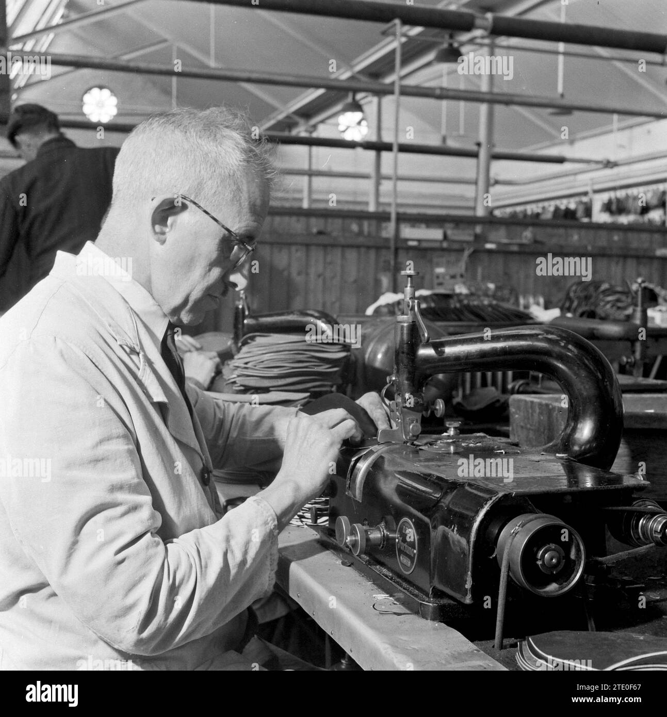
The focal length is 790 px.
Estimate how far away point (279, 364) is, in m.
2.178
